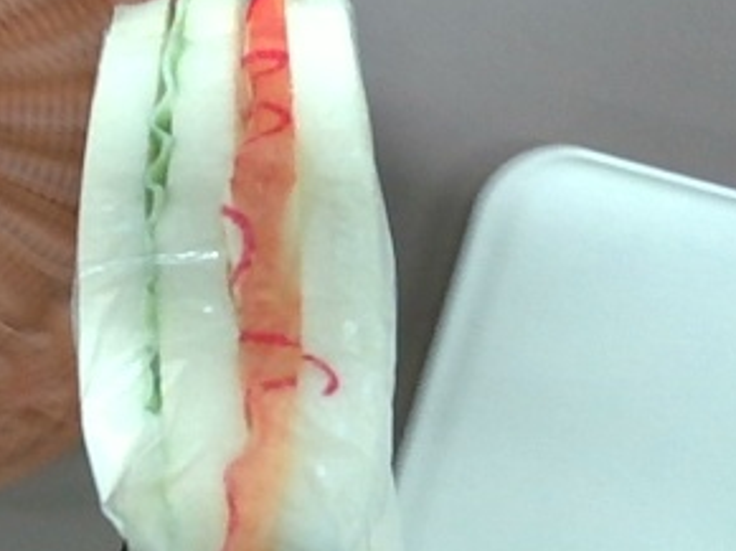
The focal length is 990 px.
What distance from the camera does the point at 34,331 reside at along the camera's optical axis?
386 millimetres

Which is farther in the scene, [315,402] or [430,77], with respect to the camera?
[430,77]

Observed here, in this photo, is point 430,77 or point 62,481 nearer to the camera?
point 430,77

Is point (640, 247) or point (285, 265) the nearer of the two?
point (285, 265)

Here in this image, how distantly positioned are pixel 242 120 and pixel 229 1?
0.03 meters

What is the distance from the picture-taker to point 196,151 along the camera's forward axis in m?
0.15

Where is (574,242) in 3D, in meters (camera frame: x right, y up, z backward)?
(0.081, 0.013, -0.395)

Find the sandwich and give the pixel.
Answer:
(234, 361)

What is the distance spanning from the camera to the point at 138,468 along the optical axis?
0.432ft

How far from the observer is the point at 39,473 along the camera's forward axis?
41.9 centimetres

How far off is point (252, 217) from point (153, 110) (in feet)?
0.08

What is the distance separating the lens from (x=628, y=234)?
0.39 m

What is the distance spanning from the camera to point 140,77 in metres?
0.16

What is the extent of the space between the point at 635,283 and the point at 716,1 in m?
0.11

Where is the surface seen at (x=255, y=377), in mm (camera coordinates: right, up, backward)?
(-16, -14, -136)

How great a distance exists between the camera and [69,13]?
0.35 m

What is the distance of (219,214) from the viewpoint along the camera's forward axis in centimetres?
14.4

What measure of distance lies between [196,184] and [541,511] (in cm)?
31.8
